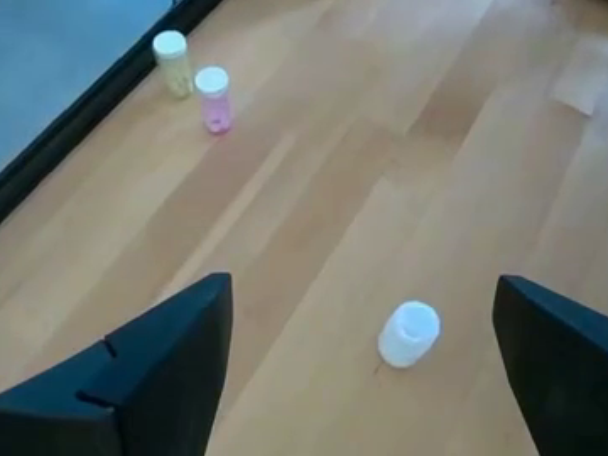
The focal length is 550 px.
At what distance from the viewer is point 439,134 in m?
0.504

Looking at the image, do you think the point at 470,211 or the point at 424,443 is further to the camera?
the point at 470,211

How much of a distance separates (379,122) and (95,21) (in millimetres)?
1543

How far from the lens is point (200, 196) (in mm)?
467

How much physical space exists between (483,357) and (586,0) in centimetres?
43.6

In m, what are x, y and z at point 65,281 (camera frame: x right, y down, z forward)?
(-0.186, 0.041, 0.430)

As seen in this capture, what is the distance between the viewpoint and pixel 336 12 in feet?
1.874

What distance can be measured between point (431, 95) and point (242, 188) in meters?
0.207

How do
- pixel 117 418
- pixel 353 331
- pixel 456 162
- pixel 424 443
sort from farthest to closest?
pixel 456 162 → pixel 353 331 → pixel 424 443 → pixel 117 418

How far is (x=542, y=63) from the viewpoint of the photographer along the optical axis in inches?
21.56

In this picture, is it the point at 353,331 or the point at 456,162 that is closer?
the point at 353,331

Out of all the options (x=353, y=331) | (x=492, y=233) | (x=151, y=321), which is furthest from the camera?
(x=492, y=233)

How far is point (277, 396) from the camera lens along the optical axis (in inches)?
15.57

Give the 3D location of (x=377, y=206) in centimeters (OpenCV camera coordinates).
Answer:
(6.3, -1.8, 46.7)

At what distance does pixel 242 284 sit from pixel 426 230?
0.159 metres

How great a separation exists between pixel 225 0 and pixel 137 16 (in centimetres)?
133.7

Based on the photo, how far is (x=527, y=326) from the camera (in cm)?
9.3

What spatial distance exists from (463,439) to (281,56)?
14.97 inches

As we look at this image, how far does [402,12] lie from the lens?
575mm

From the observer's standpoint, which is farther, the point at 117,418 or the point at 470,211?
the point at 470,211

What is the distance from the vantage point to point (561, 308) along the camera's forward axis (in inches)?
3.50

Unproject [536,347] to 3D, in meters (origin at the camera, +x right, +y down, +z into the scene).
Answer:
(0.039, 0.020, 0.091)

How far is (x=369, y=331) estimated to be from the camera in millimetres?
418
